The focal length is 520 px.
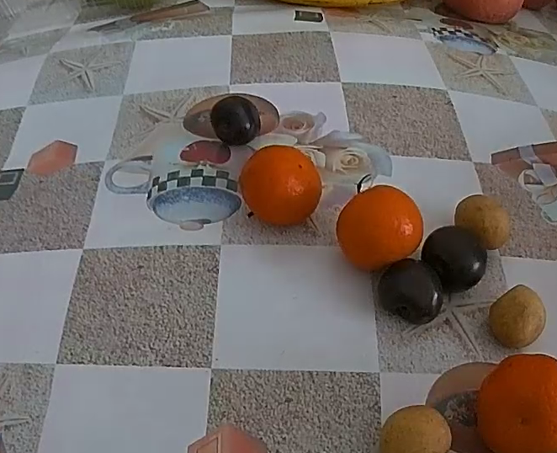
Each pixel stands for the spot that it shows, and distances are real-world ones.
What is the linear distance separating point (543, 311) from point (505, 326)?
0.019m

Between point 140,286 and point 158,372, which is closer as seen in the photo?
point 158,372

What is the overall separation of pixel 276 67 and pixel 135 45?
105 millimetres

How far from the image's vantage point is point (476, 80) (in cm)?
32.4

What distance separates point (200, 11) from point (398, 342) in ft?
0.980

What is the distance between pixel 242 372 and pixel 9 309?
11.5 cm

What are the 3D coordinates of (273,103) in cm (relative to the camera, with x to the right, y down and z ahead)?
(-0.1, -7.3, 30.2)

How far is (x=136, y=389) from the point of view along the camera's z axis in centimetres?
19.1

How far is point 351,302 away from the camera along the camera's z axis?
217mm

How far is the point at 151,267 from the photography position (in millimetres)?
230

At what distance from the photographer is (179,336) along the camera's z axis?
20.6 centimetres

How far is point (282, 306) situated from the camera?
216 mm

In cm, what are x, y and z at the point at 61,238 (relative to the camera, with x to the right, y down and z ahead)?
(-10.6, 0.3, 24.2)

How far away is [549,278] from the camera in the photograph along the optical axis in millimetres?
229

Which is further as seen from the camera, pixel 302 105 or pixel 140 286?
pixel 302 105

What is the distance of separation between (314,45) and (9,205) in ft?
0.721

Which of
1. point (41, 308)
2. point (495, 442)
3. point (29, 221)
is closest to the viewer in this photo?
point (495, 442)

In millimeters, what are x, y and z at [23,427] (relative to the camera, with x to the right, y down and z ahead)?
(-102, 78, 179)

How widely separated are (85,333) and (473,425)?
16.6cm

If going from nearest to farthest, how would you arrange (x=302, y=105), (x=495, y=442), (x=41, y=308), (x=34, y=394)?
(x=495, y=442), (x=34, y=394), (x=41, y=308), (x=302, y=105)

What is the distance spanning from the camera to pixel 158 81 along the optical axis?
0.321m

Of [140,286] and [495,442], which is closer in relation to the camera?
[495,442]

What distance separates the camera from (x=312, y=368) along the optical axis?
19.8 cm
